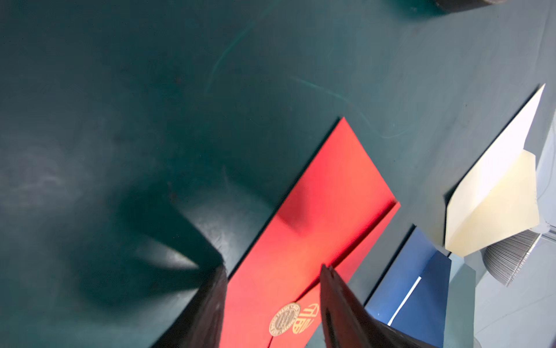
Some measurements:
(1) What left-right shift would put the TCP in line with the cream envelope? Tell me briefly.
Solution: Looks like 32.1 cm to the right.
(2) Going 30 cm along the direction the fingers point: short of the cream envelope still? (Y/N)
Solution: N.
